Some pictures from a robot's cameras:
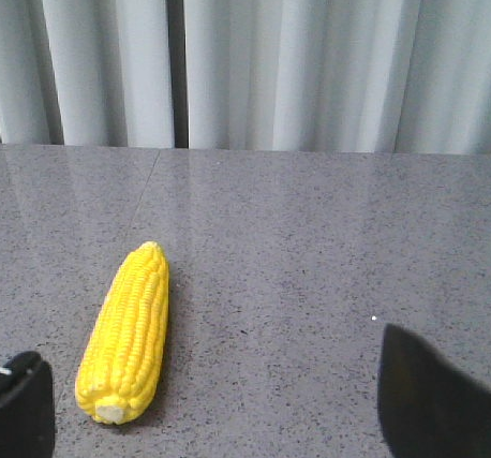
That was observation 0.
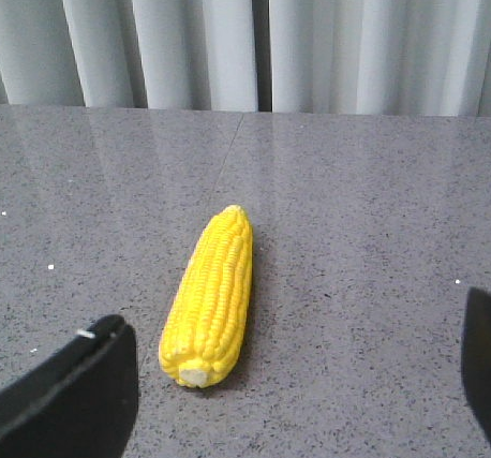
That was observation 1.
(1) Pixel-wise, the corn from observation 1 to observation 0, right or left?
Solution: left
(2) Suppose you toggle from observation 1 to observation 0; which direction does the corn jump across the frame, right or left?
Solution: left
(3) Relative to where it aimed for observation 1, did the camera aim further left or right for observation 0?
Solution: right
